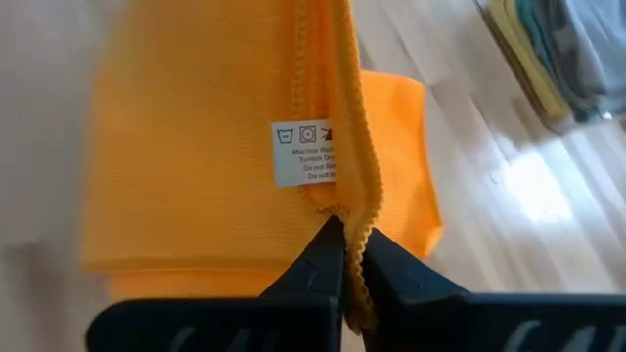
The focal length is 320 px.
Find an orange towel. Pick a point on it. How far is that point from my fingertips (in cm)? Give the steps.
Where the fingertips would meet: at (347, 231), depth ~ 10.9 cm
Orange towel: at (220, 67), depth ~ 19.2 cm
Forward = object depth - fingertip depth = 19.2 - 10.9 = 8.3 cm
Right of the fingertips ~ -6.8 cm
Down from the fingertips ~ -8.5 cm
Straight-line distance = sqrt(forward**2 + right**2 + down**2) = sqrt(8.3**2 + (-6.8)**2 + (-8.5)**2) = 13.7 cm
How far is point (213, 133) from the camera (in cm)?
18.5
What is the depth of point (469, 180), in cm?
27.5
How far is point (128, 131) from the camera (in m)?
0.184
